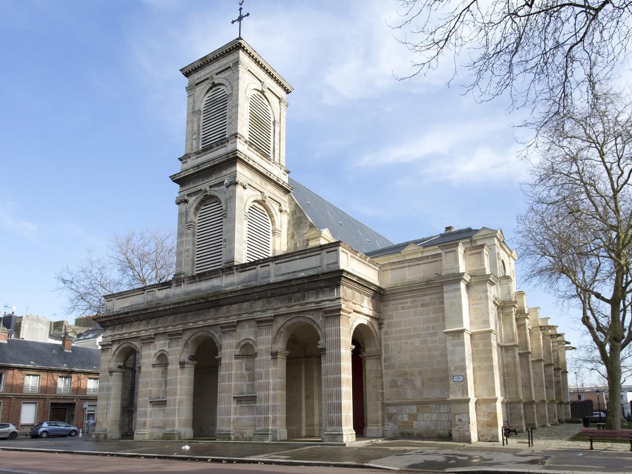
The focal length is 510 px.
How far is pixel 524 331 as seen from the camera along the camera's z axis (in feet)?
96.3

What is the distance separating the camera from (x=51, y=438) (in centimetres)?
3318

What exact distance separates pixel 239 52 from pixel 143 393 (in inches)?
681

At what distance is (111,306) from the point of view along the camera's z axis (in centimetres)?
2625

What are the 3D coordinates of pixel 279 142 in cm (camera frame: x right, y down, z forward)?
(-199, -522, 2832)

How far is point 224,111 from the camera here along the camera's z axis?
1048 inches

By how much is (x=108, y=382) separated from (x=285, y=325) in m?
11.2

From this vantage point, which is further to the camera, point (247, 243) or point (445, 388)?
point (247, 243)

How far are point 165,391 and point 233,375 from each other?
4481mm

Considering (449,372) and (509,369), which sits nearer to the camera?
(449,372)

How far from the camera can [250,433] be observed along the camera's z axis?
19.2 m

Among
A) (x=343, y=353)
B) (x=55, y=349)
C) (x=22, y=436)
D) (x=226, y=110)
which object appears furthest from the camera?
(x=55, y=349)

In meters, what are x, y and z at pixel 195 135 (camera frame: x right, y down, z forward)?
(-6.42, -5.39, 27.44)

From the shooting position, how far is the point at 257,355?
19732 millimetres

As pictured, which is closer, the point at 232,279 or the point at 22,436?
the point at 232,279

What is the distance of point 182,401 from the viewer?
2179cm

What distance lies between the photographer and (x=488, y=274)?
1931 centimetres

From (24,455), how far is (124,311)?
832cm

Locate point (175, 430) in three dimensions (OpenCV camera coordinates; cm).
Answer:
(-581, 803, 2140)

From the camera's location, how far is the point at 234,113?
2581 cm

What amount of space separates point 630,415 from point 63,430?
42.5 metres

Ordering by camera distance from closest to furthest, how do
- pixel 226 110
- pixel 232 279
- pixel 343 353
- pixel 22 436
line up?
pixel 343 353 → pixel 232 279 → pixel 226 110 → pixel 22 436

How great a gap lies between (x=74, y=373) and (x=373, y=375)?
33.3 meters
